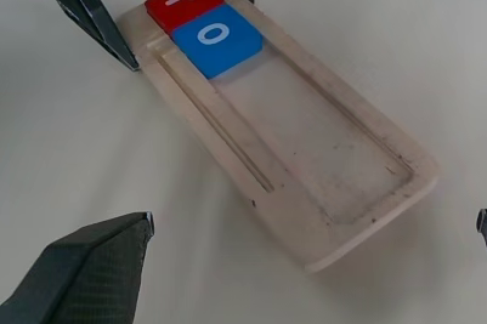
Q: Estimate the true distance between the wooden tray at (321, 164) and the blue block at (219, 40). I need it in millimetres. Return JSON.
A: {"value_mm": 86}
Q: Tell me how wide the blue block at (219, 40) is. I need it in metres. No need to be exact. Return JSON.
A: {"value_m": 0.03}
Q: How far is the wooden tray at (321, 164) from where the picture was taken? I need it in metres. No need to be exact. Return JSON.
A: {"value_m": 0.19}
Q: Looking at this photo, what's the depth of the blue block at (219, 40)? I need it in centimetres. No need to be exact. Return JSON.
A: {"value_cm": 23}
